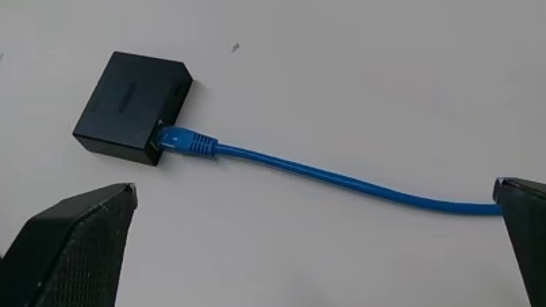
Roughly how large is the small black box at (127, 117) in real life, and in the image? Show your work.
Real size: about 5.6 cm
Opposite edges: (112, 155), (153, 58)
Apparent size = sqrt((153 - 112)^2 + (155 - 58)^2) = 105 px
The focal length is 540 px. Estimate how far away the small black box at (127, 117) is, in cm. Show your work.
Depth = focal length * real size / apparent size = 540 * 5.6 / 105 = 28.8 cm
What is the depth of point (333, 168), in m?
0.26
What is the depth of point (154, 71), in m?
0.28
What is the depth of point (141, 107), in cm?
27.1
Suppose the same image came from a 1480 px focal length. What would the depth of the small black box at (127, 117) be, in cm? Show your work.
Depth = focal length * real size / apparent size = 1480 * 5.6 / 105 = 78.9 cm
